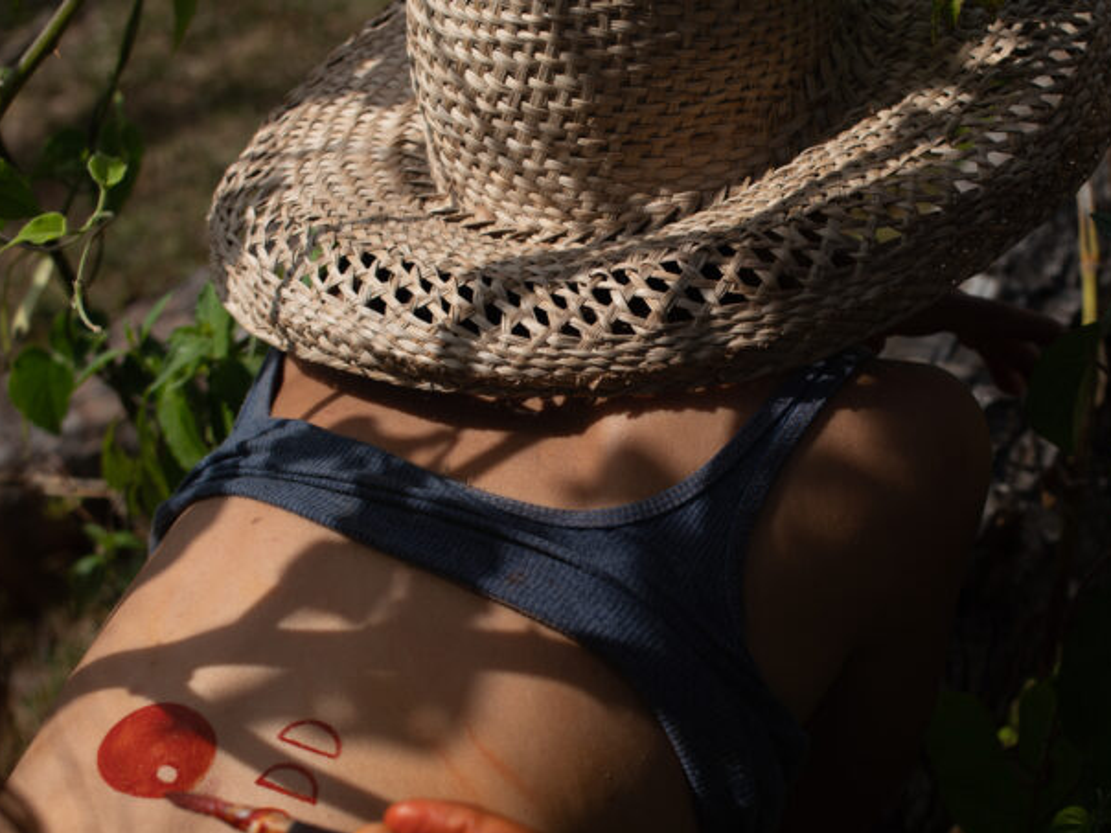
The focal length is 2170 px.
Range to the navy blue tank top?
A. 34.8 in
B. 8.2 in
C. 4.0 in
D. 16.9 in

A.

